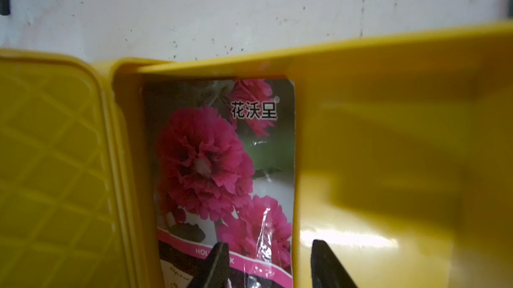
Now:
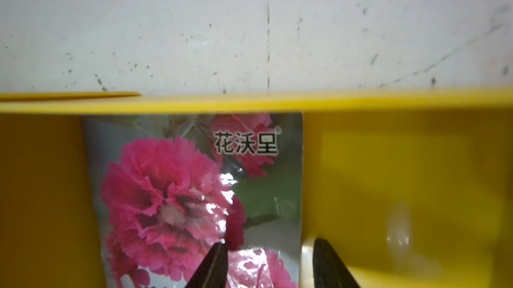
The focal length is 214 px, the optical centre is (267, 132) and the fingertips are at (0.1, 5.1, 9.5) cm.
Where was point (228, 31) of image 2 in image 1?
[321, 12]
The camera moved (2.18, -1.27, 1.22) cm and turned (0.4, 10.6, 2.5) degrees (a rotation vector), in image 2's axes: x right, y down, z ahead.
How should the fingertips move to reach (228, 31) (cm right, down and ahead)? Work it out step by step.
Match in image 1: (321, 12)
Lens distortion: small
Without the rotation = (321, 12) rotated by (-0.4, -10.6, -2.5) degrees = (275, 16)
Parallax in x = 275 - 228 = 47 px
Pixels from centre = 275 - 267 = 8 px
Depth = (focal length · move right - pixels from centre · move ahead) / parallax = (214 · 2.18 - 8 · 1.22) / 47 = (466.52 - 9.76) / 47 = 456.76 / 47 = 9.7 cm
Right of the camera ≈ -1.8 cm
Down from the camera ≈ -4.3 cm
Offset = (right, down, depth) - fingertips = (-1.8, -4.3, 9.7) - (0.1, 5.1, 9.5) = (-1.9, -9.4, 0.2) cm
Would the fingertips close on that exact spot? no
